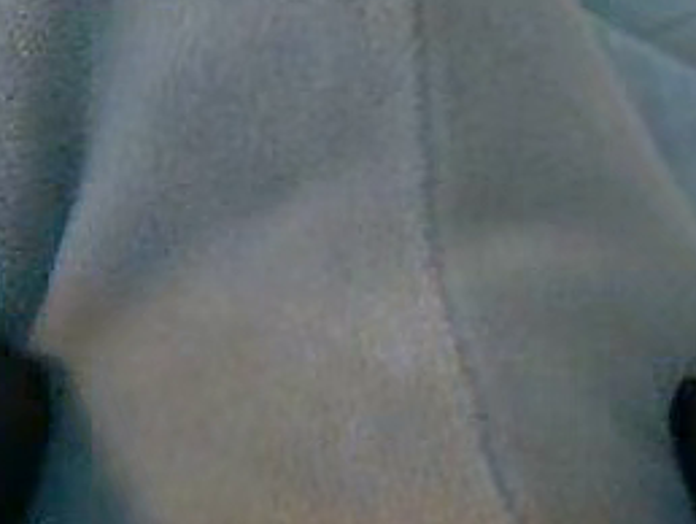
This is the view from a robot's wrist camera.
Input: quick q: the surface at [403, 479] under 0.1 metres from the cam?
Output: yes
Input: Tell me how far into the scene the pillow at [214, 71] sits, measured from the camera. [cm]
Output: 10.2 centimetres.
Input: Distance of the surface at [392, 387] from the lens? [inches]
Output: The camera is 3.5 inches from the surface at [392, 387].
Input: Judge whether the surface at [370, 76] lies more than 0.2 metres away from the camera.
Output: no
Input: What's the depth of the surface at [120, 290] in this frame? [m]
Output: That's 0.100 metres.
